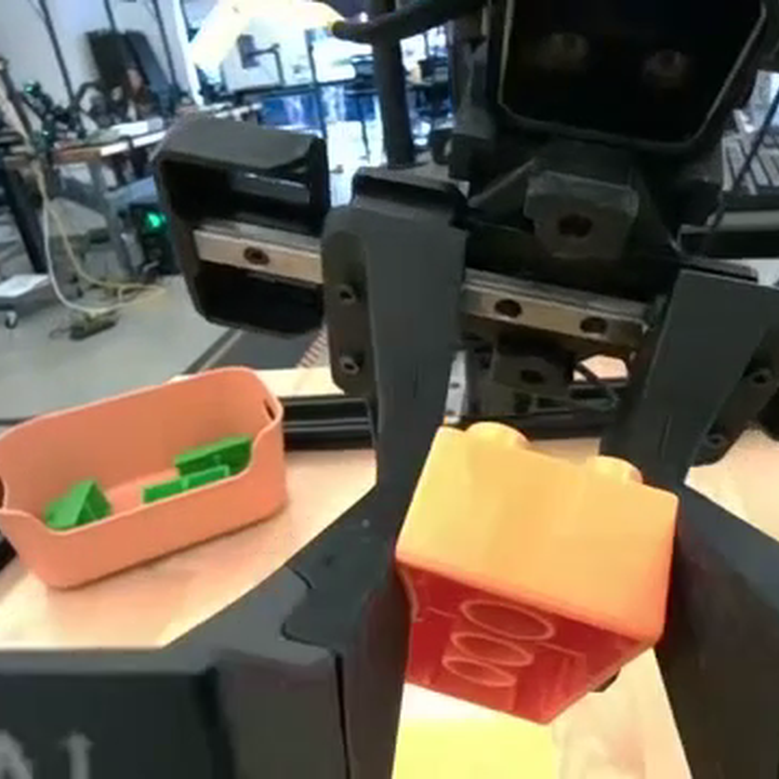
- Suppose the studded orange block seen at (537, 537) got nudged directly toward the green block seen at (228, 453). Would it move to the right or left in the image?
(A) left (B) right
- (A) left
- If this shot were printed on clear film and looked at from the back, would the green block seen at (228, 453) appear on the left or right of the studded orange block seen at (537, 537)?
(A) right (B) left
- (A) right
